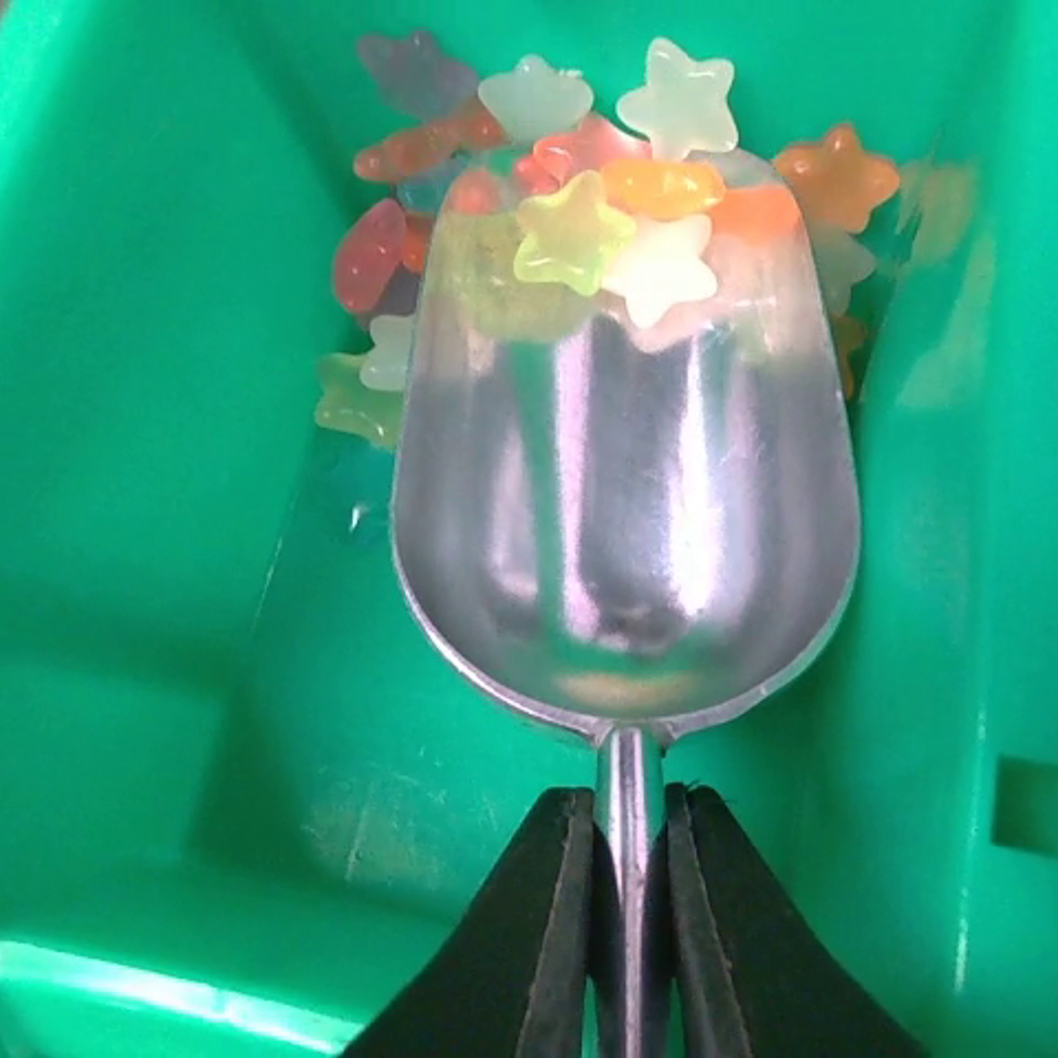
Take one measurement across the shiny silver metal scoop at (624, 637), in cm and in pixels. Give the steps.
Physical size: about 4.5 cm
Edges: (425, 630), (822, 645)
Apparent size = sqrt((822 - 425)^2 + (645 - 630)^2) = 397 px
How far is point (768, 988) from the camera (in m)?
0.06
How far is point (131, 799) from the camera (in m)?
0.12
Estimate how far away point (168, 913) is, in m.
0.11
